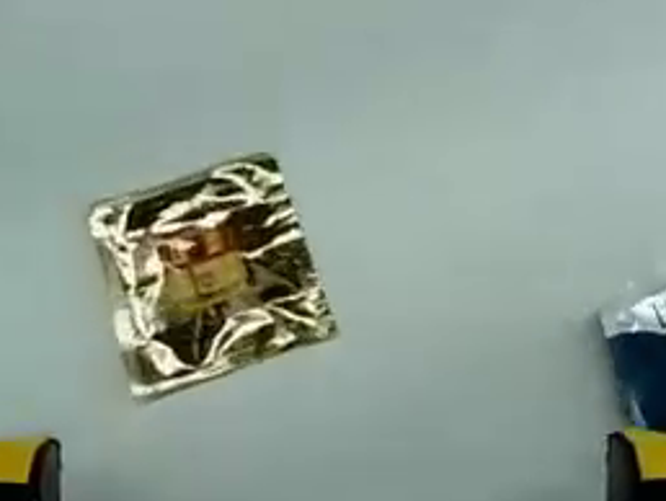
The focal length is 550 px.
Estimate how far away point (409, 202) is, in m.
0.18
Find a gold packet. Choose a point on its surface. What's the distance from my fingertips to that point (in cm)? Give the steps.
Where the fingertips would meet: at (325, 402), depth: about 12.4 cm
Gold packet: at (207, 259), depth: about 16.5 cm
Ahead = object depth - fingertip depth = 16.5 - 12.4 = 4.1 cm
Right of the fingertips: about -3.7 cm
Down from the fingertips: about -3.0 cm
Distance = sqrt(ahead^2 + right^2 + down^2) = sqrt(4.1^2 + (-3.7)^2 + (-3.0)^2) = 6.3 cm
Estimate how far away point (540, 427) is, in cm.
15.0
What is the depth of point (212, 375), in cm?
15.1
